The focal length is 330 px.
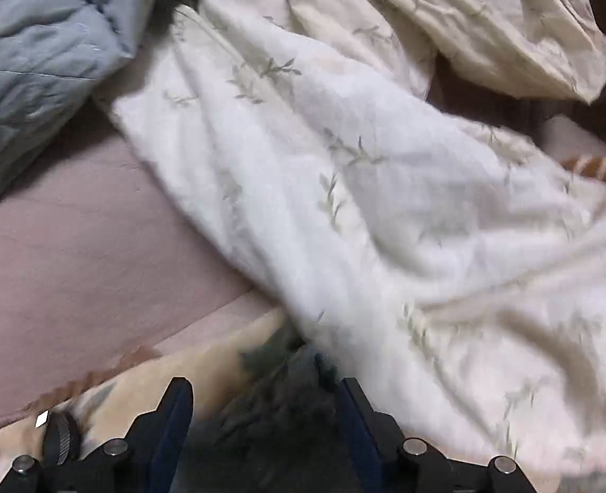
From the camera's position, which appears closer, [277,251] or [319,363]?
[277,251]

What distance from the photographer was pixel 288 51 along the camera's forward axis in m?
0.13

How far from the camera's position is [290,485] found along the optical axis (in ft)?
0.41

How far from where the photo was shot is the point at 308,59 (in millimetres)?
130

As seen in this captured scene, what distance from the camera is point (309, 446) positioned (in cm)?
13.6

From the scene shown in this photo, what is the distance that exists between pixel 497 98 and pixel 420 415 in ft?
0.69

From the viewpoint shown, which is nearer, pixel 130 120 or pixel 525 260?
pixel 525 260

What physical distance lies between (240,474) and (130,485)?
103 mm

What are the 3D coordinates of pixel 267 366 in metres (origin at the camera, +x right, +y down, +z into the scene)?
(-0.019, 0.067, 0.172)

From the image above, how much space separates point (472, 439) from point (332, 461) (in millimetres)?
67

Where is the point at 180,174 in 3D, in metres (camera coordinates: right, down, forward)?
(-0.060, -0.038, 0.153)

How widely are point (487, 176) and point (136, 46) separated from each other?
0.604 ft

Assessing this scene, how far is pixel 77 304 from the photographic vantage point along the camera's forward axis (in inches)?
7.76

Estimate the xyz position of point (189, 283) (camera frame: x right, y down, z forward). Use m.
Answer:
(-0.079, 0.024, 0.215)

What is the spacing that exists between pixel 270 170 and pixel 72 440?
0.23 metres

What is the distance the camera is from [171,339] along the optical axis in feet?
0.68

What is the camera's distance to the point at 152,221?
0.624ft

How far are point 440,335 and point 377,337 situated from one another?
0.03m

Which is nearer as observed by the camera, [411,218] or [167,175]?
[411,218]

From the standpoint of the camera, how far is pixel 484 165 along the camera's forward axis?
0.384ft

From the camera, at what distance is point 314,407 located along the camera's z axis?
0.15 metres
